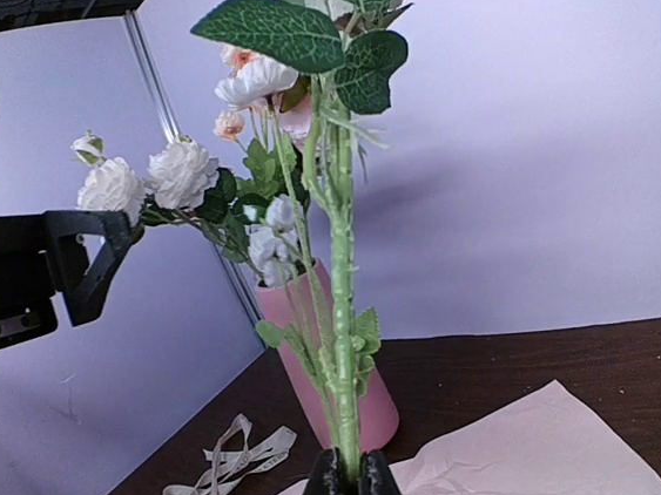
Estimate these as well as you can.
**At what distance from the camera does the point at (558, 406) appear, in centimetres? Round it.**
43 centimetres

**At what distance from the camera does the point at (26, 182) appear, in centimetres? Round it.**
62 centimetres

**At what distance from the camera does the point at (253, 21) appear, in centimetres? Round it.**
8 centimetres

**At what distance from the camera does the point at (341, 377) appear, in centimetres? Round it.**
9 centimetres

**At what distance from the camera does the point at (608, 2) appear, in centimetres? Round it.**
37 centimetres

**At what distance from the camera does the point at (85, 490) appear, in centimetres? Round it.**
59 centimetres

